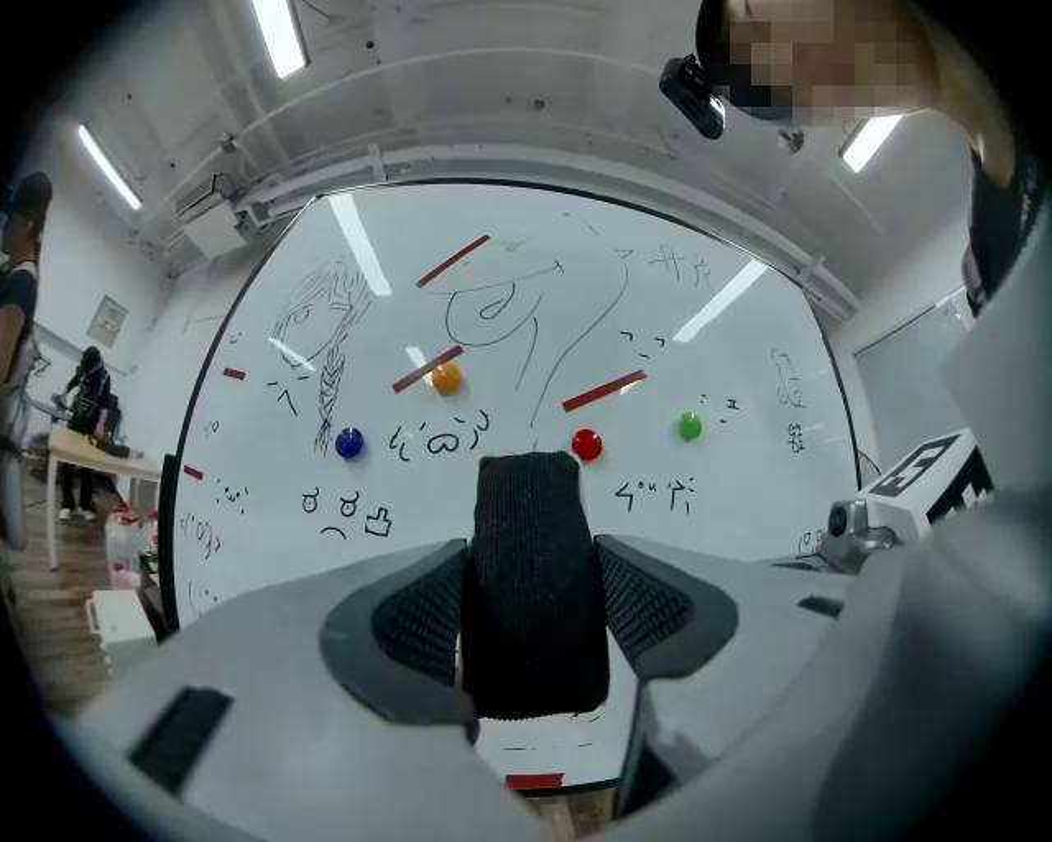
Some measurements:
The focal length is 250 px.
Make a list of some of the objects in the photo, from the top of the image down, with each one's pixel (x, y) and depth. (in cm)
orange round magnet: [447, 377], 22.8 cm
whiteboard: [346, 408], 21.9 cm
green round magnet: [689, 425], 23.7 cm
blue round magnet: [349, 443], 20.3 cm
red round magnet: [587, 444], 22.4 cm

